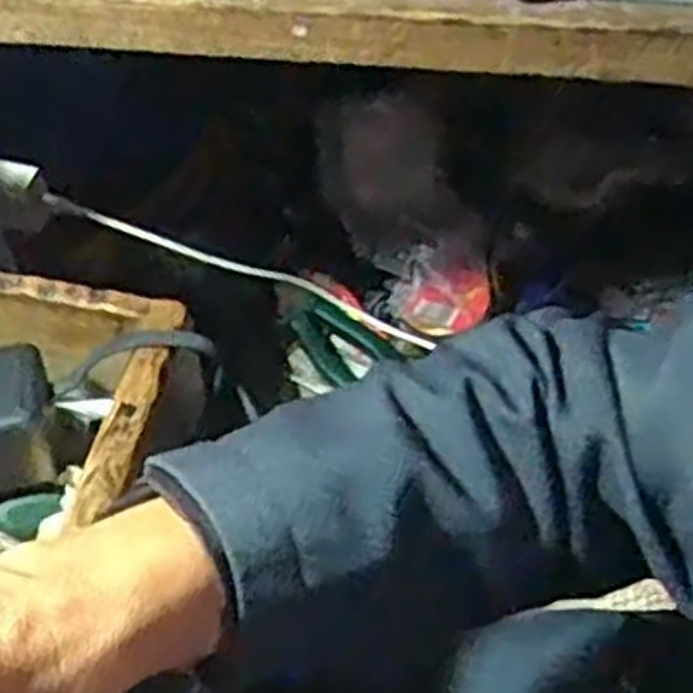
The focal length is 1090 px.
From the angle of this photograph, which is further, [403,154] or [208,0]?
[403,154]

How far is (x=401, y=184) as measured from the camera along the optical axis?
0.840 meters

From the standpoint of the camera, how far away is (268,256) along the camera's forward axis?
85.0cm

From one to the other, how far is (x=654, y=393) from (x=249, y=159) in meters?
0.497

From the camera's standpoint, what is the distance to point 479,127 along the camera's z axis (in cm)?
82.6

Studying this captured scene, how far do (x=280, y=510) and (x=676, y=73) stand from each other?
0.290 metres

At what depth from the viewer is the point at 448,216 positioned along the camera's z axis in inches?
33.26

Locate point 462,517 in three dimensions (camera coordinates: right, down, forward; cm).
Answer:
(3.9, 5.8, 38.4)

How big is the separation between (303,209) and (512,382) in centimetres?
44.3

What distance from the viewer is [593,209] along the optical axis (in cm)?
82.0

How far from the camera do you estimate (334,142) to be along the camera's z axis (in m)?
0.840

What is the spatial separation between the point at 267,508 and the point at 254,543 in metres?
0.013

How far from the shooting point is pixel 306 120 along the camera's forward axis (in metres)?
0.838

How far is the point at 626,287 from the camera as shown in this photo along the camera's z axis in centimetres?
82.5

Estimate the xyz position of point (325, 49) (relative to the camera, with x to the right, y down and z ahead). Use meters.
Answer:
(-0.010, -0.142, 0.515)

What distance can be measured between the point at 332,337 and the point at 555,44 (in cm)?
39.4

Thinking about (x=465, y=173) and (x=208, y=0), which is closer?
(x=208, y=0)

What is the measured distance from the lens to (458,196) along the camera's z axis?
0.841 metres

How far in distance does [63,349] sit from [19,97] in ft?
0.968

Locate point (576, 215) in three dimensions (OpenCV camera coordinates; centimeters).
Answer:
(17.0, -9.9, 82.5)
